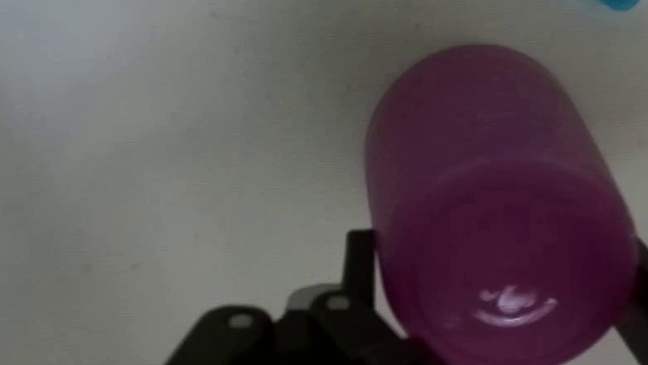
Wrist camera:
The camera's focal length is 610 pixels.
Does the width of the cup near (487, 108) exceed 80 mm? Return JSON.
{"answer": false}
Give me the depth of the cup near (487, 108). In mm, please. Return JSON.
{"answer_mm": 157}
